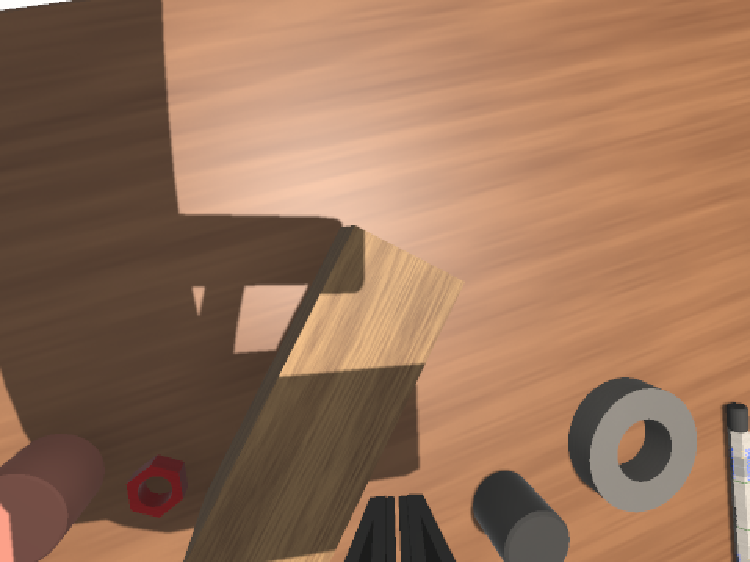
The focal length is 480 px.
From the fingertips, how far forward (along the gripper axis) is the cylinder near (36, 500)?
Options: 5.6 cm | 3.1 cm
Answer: 5.6 cm
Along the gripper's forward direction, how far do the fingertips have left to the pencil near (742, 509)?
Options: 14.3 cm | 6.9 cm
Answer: 14.3 cm
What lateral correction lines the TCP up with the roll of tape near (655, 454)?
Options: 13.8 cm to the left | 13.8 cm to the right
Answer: 13.8 cm to the right
